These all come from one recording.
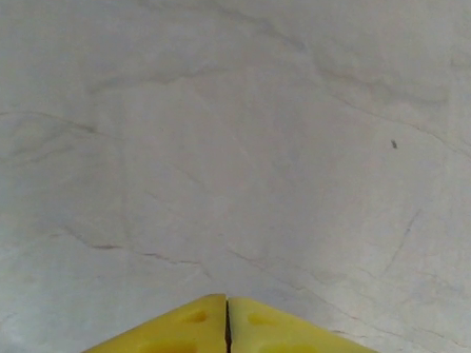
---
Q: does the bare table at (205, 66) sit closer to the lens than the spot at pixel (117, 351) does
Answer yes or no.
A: no
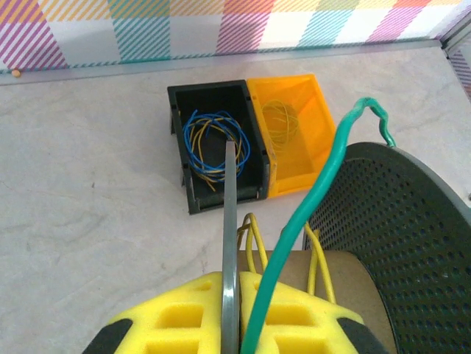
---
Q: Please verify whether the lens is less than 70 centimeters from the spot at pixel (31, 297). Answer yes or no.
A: yes
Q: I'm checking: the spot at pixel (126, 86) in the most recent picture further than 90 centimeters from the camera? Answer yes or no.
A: no
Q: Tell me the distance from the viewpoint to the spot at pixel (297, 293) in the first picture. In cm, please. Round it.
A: The spot at pixel (297, 293) in the first picture sits about 23 centimeters away.
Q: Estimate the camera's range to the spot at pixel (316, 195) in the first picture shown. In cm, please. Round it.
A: Its depth is about 23 centimeters.
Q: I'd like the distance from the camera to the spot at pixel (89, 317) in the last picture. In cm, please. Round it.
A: Somewhere near 37 centimeters.
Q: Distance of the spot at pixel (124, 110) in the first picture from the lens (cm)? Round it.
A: I'd estimate 18 centimeters.
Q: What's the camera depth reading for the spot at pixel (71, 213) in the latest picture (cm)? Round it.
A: Depth: 41 centimeters.
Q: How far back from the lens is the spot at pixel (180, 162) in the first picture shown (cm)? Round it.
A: 20 centimeters from the camera.
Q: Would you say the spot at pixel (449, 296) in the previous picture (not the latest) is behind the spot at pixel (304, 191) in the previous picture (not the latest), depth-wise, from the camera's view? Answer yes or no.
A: yes
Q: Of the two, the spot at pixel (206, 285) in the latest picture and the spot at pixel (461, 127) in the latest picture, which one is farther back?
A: That would be the spot at pixel (461, 127) in the latest picture.
